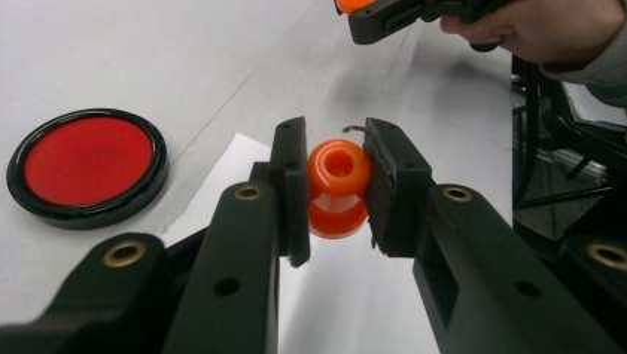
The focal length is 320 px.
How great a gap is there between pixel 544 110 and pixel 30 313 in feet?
3.201

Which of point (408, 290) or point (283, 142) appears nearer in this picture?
point (283, 142)

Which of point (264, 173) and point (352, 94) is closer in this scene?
point (264, 173)

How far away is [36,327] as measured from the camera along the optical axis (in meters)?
0.038

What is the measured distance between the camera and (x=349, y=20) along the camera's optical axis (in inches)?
7.48

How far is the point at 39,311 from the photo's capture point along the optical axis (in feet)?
0.429

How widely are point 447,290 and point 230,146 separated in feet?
0.508

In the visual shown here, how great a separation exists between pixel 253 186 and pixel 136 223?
11.3cm

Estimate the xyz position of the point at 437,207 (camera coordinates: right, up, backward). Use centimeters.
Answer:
(2.7, -0.7, -7.0)

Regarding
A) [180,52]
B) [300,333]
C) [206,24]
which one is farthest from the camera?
[206,24]

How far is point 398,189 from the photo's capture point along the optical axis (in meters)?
0.078

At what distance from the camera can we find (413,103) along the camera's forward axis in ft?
0.828

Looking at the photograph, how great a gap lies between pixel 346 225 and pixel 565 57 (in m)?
0.241

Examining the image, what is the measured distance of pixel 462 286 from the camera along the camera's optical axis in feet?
0.191

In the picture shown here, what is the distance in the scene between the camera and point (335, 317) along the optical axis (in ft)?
0.495

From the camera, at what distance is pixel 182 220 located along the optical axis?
6.45 inches

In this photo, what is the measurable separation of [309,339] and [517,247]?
111mm

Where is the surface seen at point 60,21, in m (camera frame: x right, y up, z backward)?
(-0.182, 0.112, -0.230)

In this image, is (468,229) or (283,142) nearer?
(468,229)

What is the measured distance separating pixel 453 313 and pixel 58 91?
0.239 meters

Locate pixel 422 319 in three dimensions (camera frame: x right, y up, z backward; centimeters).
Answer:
(5.3, -7.0, -15.8)

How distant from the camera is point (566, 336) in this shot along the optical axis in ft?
0.138

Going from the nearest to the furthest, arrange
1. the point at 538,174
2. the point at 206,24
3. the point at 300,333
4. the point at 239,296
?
the point at 239,296, the point at 300,333, the point at 206,24, the point at 538,174
